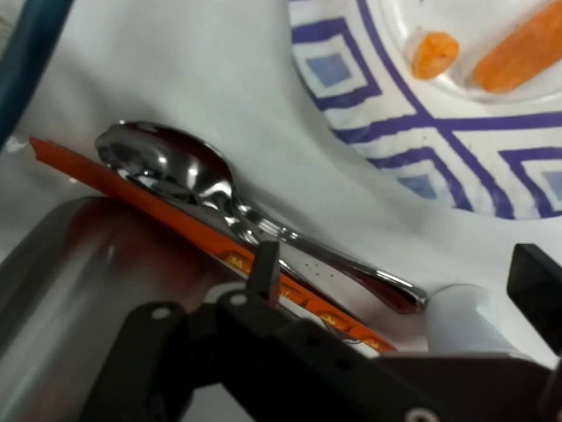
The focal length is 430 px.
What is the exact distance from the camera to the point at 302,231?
20.3cm

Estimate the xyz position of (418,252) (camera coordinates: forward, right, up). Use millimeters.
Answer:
(201, 66, -20)

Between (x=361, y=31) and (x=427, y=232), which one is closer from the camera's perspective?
(x=361, y=31)

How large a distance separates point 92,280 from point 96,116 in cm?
6.7

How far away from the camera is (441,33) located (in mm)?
137

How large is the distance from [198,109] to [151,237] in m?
0.064

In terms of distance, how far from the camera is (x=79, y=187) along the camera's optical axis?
0.205 metres

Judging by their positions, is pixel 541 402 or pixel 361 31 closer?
pixel 541 402

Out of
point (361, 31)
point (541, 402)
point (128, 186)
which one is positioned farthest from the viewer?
point (128, 186)

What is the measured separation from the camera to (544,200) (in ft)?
0.440

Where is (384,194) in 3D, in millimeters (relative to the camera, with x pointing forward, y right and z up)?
(185, 45, 7)

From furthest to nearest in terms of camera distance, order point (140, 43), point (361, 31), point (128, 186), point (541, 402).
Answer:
point (128, 186) → point (140, 43) → point (361, 31) → point (541, 402)

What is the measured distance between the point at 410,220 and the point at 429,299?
0.051m

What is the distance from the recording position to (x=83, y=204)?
19.8 cm

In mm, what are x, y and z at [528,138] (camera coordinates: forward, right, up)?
(145, 87, 26)

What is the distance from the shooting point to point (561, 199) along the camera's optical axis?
0.133m

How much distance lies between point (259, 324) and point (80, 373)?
0.094 meters

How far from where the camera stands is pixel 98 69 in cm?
17.0

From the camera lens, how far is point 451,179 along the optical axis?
0.447 feet

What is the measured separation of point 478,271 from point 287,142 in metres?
0.113

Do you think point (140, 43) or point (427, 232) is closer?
point (140, 43)

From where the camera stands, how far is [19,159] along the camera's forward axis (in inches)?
7.87

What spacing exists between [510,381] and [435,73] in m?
0.102
